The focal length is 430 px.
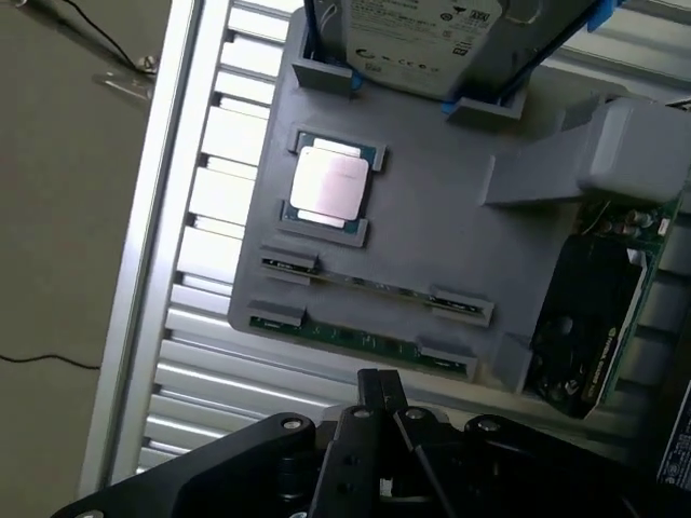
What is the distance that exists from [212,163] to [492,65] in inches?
7.08

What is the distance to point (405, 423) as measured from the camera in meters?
0.105

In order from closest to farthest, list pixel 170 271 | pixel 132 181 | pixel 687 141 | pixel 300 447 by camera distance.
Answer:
pixel 300 447
pixel 687 141
pixel 170 271
pixel 132 181

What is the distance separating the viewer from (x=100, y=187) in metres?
1.119

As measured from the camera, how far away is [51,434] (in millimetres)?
1217

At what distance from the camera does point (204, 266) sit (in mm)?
285

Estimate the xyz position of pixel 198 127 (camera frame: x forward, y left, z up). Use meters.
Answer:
(0.275, 0.095, 0.089)

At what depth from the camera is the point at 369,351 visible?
262mm

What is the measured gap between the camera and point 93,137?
3.624 feet

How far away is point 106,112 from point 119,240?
1.089 feet

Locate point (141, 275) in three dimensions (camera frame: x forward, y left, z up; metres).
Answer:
(0.286, 0.137, -0.008)

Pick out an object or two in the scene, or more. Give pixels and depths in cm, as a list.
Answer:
- grey holder (432, 239): 27.3 cm
- ram (362, 338): 27.1 cm
- square silver processor (329, 181): 25.6 cm

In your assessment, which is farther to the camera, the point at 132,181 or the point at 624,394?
the point at 132,181

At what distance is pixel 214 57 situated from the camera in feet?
0.887

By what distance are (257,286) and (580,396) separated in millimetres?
195

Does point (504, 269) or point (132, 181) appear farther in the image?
point (132, 181)

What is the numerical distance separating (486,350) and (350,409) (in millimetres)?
190

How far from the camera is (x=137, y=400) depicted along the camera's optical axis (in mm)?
296
